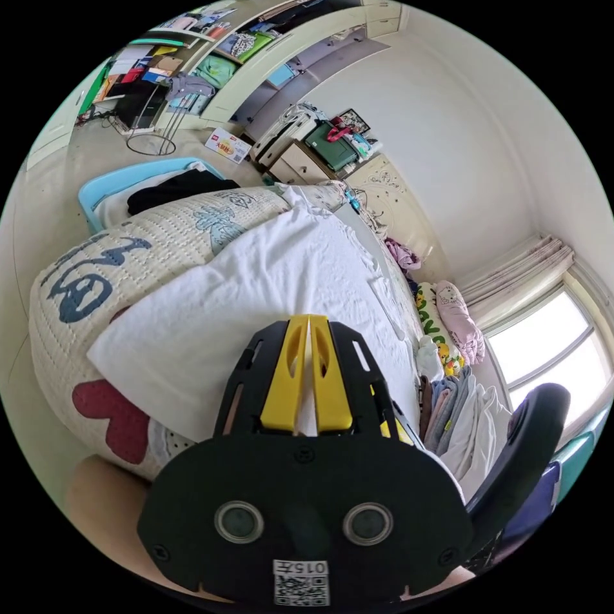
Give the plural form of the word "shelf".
Shelves
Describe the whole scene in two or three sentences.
A fisheye view shows a bedroom with a white garment laid out on a patterned bed cover, and a black gripper with yellow fingers in the foreground. A light blue tub holding black and white cloth sits beside the bed, and shelves full of assorted items stand in the background. A bright window with pale curtains is on the right, near a row of folded clothes.
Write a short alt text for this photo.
A gripper with yellow fingers reaches over a white garment spread on a bed in a cluttered bedroom.
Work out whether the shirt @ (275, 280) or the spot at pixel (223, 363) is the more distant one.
The shirt @ (275, 280).
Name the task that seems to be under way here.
Folding laundry on a bed
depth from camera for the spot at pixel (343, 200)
116.6 cm.
